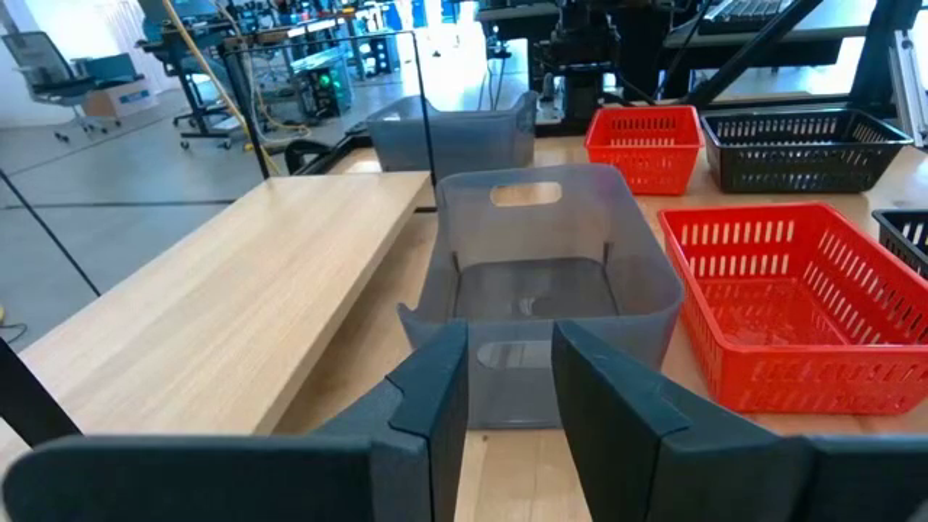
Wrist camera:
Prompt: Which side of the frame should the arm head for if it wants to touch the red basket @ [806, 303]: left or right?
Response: right

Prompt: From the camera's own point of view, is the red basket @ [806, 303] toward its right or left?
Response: right

